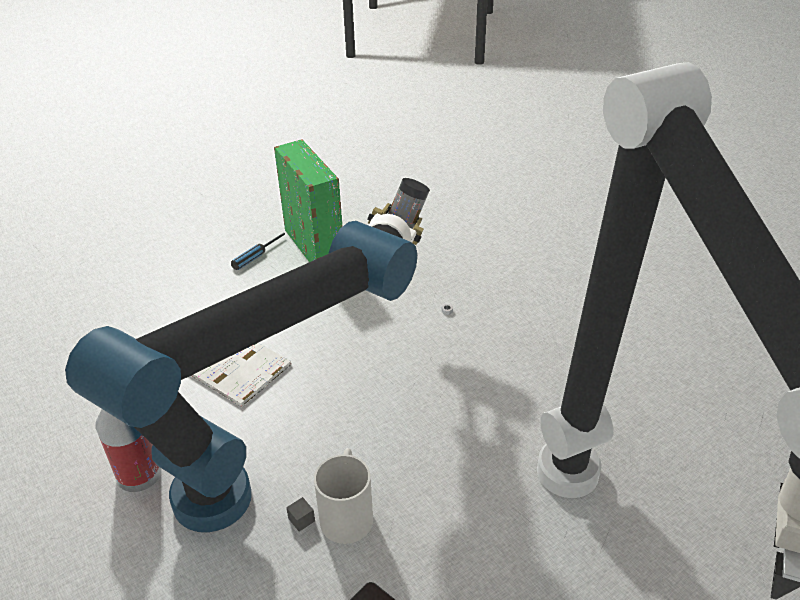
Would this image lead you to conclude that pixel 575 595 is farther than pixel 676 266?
No

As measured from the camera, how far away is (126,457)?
3.874 feet

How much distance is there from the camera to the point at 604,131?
204.1 centimetres

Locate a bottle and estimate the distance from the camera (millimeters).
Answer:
(127, 453), 1176 millimeters

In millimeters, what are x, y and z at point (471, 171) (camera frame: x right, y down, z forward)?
(168, -302, 1908)

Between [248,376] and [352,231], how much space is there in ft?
1.269

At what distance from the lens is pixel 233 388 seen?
1379mm

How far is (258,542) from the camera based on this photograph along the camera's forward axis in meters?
1.164

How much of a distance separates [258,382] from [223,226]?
0.494m

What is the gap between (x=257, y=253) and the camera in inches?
65.21

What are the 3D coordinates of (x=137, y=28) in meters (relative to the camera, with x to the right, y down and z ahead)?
(-0.836, -0.865, 2.587)

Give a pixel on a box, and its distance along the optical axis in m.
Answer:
(308, 198), 1.517 m

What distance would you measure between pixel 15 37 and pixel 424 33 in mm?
1283

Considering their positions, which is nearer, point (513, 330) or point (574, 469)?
point (574, 469)

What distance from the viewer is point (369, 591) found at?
3.591 ft

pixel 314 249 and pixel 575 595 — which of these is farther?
pixel 314 249

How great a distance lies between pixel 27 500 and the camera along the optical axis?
4.019 feet

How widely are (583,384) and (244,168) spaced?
114.0 centimetres

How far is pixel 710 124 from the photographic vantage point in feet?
6.755
